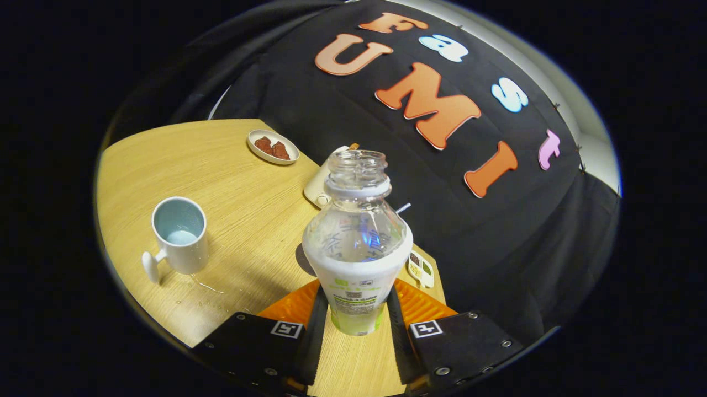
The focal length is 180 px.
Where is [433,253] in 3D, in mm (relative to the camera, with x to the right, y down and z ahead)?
(371, 270, 804)

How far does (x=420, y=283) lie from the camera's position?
545mm

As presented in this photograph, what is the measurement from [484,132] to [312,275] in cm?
81.7

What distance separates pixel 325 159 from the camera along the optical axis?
0.72m

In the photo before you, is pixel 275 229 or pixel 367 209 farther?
pixel 275 229

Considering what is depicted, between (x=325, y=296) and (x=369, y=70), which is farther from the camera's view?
(x=369, y=70)

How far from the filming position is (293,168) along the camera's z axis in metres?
0.58

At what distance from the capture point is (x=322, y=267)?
0.273 ft

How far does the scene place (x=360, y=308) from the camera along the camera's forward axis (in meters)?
0.10

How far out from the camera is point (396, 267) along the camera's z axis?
0.282 ft

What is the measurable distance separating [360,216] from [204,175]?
41.9 cm

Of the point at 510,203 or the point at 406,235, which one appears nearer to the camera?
the point at 406,235

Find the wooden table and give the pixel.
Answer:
(243,182)

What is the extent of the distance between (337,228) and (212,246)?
27.2 cm

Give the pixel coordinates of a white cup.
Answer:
[179, 234]

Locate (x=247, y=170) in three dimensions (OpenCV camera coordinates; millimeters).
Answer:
(-301, -112, 421)

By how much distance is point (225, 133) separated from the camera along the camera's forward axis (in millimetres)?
459

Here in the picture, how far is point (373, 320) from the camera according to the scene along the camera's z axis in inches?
5.01

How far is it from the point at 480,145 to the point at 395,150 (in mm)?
368
